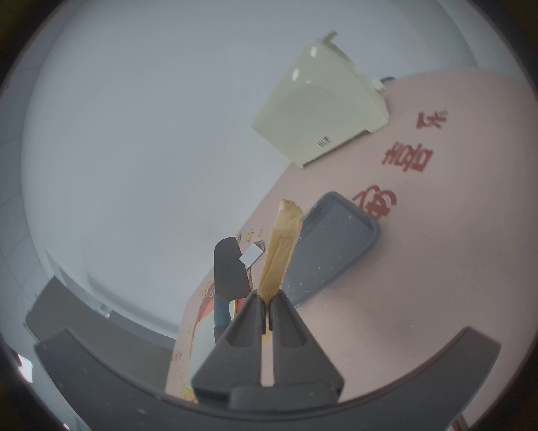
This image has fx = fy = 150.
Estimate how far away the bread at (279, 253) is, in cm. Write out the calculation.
Real span: about 1.2 cm
Opposite edges: (267, 250), (291, 257)
Apparent span = sqrt((291 - 267)^2 + (257 - 250)^2) = 25 px
Depth = focal length * real span / apparent span = 150 * 1.2 / 25 = 7.2 cm
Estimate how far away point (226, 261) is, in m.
0.28
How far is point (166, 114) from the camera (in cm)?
33.0
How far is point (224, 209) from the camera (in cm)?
48.7
